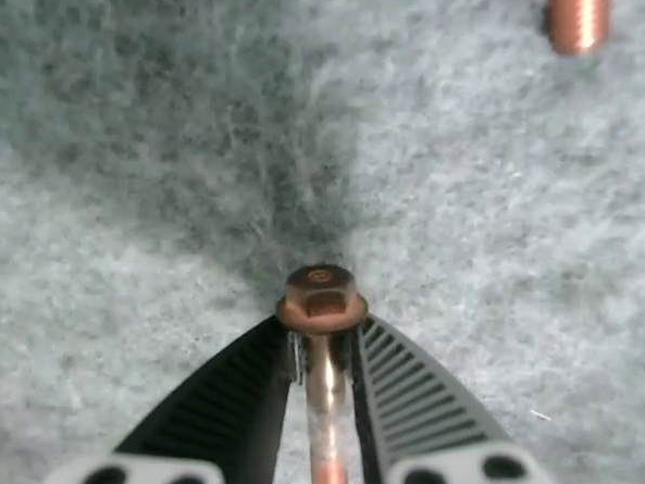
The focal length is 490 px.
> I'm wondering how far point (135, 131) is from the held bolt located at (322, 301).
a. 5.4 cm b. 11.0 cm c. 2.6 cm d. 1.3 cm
a. 5.4 cm
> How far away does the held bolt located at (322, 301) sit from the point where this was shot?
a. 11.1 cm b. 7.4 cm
a. 11.1 cm
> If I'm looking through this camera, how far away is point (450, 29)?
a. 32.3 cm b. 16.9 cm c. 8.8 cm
c. 8.8 cm
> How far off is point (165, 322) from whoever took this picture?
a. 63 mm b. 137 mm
b. 137 mm
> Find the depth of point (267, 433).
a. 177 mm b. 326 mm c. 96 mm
c. 96 mm
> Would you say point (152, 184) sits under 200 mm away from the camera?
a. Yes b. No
a. Yes
